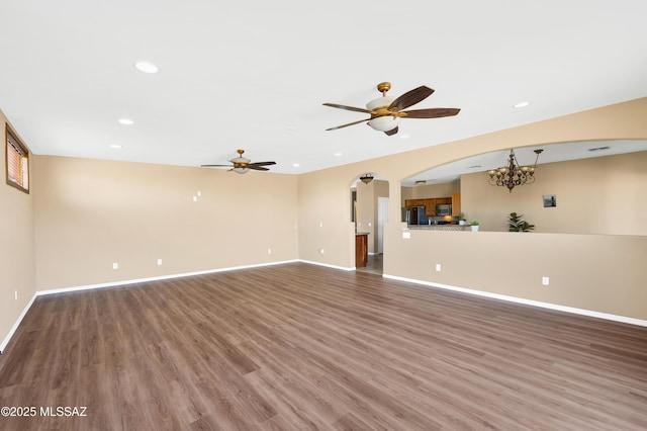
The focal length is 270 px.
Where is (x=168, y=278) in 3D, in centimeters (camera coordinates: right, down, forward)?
(-356, 145, 629)

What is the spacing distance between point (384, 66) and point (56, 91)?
3.20 m

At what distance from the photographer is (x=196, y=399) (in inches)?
83.3

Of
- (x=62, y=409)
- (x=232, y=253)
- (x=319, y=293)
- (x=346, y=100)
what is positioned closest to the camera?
(x=62, y=409)

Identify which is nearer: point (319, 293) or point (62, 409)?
point (62, 409)

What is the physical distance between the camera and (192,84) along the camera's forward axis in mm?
2648

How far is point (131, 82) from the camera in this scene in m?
2.58

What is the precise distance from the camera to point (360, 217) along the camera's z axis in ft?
33.2

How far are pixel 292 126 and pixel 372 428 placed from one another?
138 inches

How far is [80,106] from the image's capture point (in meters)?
3.10

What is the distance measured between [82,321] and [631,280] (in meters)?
7.26

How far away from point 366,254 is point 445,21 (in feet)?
21.0

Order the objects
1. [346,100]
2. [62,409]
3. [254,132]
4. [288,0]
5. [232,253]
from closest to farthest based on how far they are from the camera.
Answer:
[288,0], [62,409], [346,100], [254,132], [232,253]

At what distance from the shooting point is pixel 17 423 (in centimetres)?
188

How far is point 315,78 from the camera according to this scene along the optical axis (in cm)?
255

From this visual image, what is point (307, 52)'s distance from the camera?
2156 millimetres

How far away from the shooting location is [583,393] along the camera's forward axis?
2.13 metres

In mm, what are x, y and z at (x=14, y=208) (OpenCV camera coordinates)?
(-4104, -87, 3637)

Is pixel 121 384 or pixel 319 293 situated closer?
pixel 121 384

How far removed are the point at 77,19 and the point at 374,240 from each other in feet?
29.6

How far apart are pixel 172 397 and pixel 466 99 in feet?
13.2

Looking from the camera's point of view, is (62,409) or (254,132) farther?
(254,132)

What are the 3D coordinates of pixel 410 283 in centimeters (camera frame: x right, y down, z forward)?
(177, 138, 553)
